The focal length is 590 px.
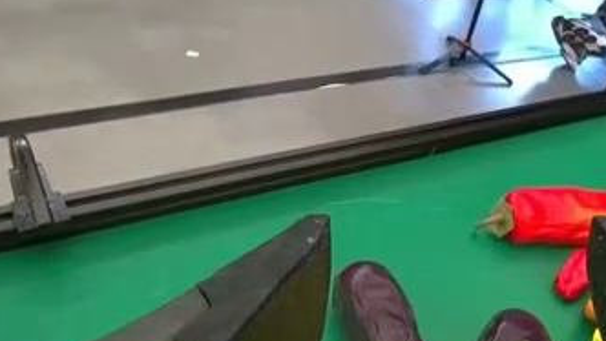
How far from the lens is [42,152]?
162.6 cm

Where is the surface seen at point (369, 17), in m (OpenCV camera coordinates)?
(0.281, -0.637, 2.420)

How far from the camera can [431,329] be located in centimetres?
33.5

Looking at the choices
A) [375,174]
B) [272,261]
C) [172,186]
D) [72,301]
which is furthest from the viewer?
[375,174]

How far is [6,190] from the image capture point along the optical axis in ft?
4.966

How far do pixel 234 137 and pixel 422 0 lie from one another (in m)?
1.320

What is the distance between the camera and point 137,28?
2146 millimetres

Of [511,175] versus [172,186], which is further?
[511,175]

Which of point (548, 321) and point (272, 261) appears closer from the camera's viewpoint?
point (272, 261)

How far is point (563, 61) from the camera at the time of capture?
7.757 ft

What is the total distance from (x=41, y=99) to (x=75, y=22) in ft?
1.494

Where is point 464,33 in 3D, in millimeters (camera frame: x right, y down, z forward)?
(687, -582, 2421)

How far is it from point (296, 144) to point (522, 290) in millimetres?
1406

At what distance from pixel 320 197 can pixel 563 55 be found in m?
2.319

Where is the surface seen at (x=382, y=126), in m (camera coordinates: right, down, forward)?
(0.256, -0.140, 1.862)

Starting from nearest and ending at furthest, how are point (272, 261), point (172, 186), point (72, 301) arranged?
point (272, 261), point (72, 301), point (172, 186)

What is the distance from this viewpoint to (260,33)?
2210mm

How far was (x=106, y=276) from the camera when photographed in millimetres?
339

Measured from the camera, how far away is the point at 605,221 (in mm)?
97

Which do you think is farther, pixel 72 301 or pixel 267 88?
pixel 267 88

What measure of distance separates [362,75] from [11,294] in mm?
1821

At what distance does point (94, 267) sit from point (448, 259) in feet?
0.685

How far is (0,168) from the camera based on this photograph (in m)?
1.566
